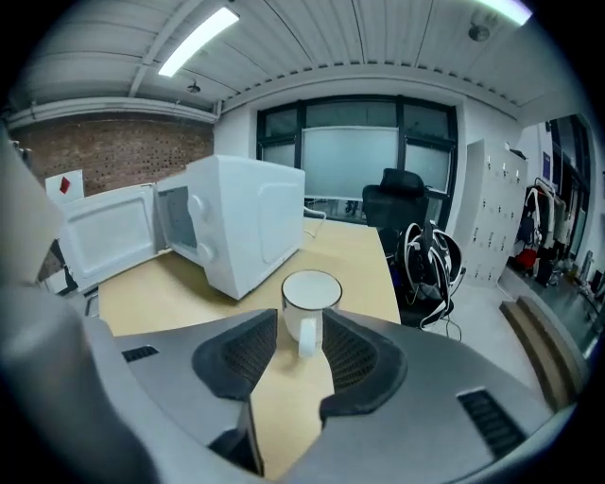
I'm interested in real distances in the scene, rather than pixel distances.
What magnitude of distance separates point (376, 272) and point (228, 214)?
396 millimetres

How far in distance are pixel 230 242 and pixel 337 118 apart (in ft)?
9.697

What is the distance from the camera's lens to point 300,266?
410mm

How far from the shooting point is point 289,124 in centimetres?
238.1

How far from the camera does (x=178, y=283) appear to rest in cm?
30.0

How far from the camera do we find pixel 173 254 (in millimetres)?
435

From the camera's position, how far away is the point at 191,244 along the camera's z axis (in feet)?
1.417

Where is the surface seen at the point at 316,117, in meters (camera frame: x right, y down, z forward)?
(0.278, -2.285, 2.179)

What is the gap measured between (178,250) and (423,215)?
4.562ft

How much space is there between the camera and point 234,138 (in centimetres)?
248.4

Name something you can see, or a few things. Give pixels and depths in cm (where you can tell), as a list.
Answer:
- worktop (355, 253): 49.2 cm
- microwave (248, 232): 24.9 cm
- cup (309, 302)

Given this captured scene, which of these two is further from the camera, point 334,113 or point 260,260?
point 334,113

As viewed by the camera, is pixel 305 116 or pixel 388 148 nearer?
pixel 388 148

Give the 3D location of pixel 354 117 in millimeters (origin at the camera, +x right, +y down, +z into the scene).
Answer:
(916, -2131, 1952)

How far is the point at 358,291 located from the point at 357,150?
100.15 inches

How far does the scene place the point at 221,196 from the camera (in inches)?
7.20

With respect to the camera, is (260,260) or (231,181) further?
(260,260)

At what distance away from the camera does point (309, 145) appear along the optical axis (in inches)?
92.50
